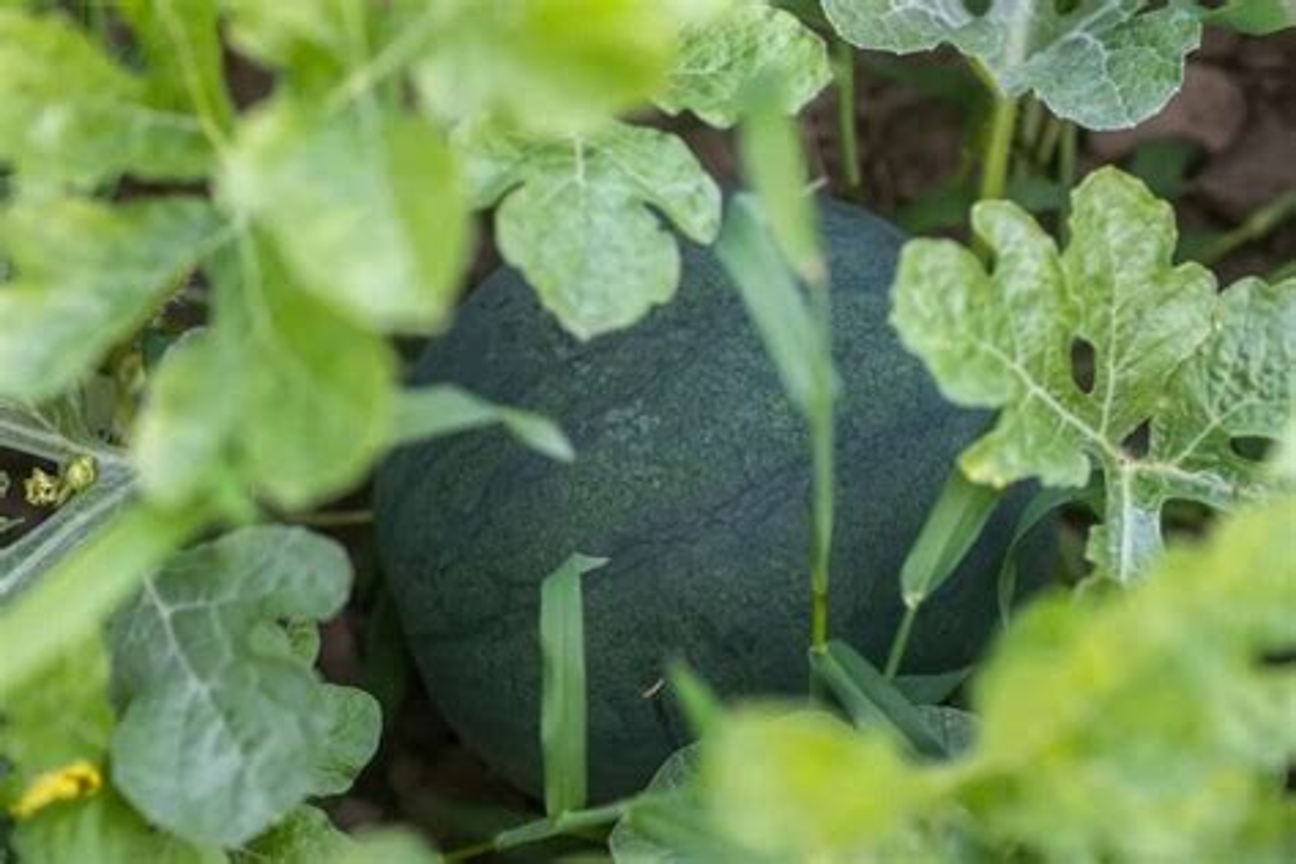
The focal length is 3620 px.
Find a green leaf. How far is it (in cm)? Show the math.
Pixel: (233, 687)
Edge pixels: (209, 840), (261, 529)
Span in pixels = sqrt((261 - 209)**2 + (840 - 529)**2) = 315 px
Physical span ~ 10.2 cm
Distance from the camera = focal length * physical span / span in pixels = 3620 * 10.2 / 315 = 117.2 cm
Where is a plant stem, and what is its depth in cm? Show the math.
Pixel: (821, 474)
Edge pixels: (818, 652), (824, 285)
Span in pixels = sqrt((824 - 818)**2 + (652 - 285)**2) = 367 px
Physical span ~ 11.2 cm
Distance from the camera = focal length * physical span / span in pixels = 3620 * 11.2 / 367 = 110.5 cm
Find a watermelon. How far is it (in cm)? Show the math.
Pixel: (671, 509)
Edge pixels: (397, 597), (982, 416)
Span in pixels = sqrt((982 - 397)**2 + (597 - 416)**2) = 612 px
Physical span ~ 22.8 cm
Distance from the camera = focal length * physical span / span in pixels = 3620 * 22.8 / 612 = 134.9 cm
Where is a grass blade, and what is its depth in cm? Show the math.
Pixel: (564, 684)
Edge pixels: (561, 813), (572, 556)
Span in pixels = sqrt((572 - 561)**2 + (813 - 556)**2) = 257 px
Physical span ~ 8.8 cm
Distance from the camera = focal length * physical span / span in pixels = 3620 * 8.8 / 257 = 124.0 cm
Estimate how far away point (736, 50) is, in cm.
126.0
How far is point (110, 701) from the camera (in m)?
1.188
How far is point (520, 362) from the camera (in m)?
1.375
